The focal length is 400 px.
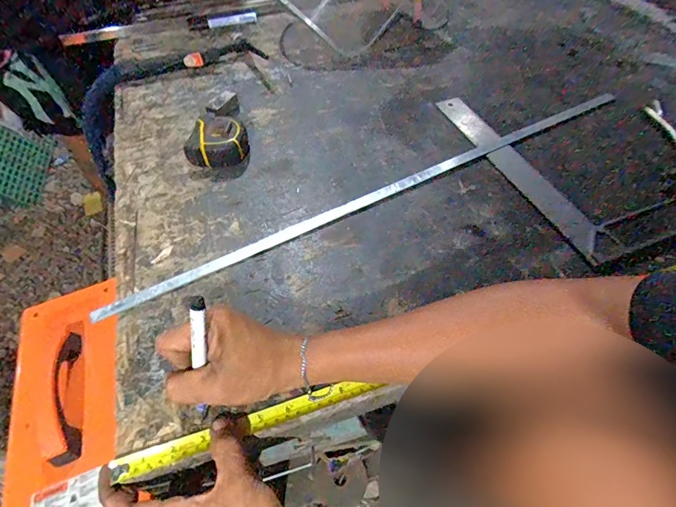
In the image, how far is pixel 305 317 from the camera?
0.412 metres

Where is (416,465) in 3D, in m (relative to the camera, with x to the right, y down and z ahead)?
(0.193, 0.523, 0.974)

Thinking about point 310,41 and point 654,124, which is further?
point 310,41

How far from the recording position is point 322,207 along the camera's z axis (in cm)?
50.7

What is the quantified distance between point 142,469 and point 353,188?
0.378 metres

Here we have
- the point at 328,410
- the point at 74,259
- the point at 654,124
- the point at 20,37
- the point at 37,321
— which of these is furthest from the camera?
the point at 74,259

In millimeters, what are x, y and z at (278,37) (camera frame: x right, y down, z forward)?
(-115, -418, 765)

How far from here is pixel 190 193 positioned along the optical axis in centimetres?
52.1

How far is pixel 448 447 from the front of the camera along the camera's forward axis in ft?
3.125

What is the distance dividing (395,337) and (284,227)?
22.4 cm

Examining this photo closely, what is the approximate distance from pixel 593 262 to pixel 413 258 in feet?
0.651

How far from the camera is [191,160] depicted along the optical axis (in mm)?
544

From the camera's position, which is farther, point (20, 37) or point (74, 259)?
point (74, 259)

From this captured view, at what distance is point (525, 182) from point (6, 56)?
3.616 feet

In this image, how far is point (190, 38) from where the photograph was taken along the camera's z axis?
77.5 centimetres

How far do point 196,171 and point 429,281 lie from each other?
1.137ft

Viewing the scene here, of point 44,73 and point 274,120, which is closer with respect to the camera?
point 274,120

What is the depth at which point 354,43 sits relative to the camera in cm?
74.3

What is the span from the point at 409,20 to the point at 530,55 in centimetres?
25.2

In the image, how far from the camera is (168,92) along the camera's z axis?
661 millimetres

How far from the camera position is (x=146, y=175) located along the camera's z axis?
0.540 metres

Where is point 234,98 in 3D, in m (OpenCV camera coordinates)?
(-0.165, -0.246, 0.629)

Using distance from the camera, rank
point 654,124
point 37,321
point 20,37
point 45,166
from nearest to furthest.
point 654,124 < point 37,321 < point 20,37 < point 45,166
